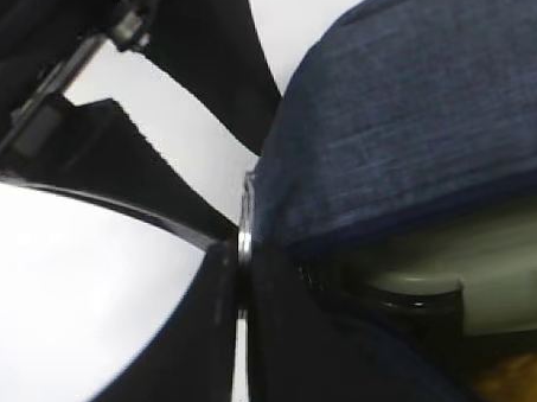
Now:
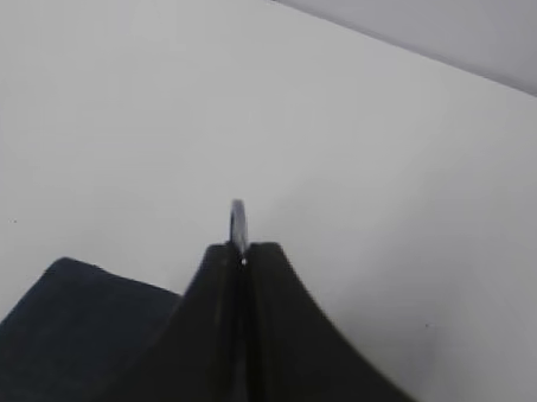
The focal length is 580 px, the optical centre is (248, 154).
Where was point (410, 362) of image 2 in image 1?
out of view
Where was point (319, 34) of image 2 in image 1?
out of view
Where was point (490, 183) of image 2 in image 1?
out of view
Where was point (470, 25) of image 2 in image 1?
out of view
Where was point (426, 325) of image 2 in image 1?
out of view
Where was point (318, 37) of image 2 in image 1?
out of view
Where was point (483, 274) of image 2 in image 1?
out of view
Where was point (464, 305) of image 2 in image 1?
out of view
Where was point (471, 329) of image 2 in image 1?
out of view
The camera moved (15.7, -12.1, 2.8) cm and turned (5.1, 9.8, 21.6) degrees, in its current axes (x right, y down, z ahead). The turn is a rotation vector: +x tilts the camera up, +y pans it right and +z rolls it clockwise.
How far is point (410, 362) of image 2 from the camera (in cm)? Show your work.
Match in image 1: out of view, so can't triangulate
Estimated depth ≈ 31.7 cm
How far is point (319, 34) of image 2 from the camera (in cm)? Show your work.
Match in image 1: out of view, so can't triangulate
Estimated depth ≈ 47.5 cm
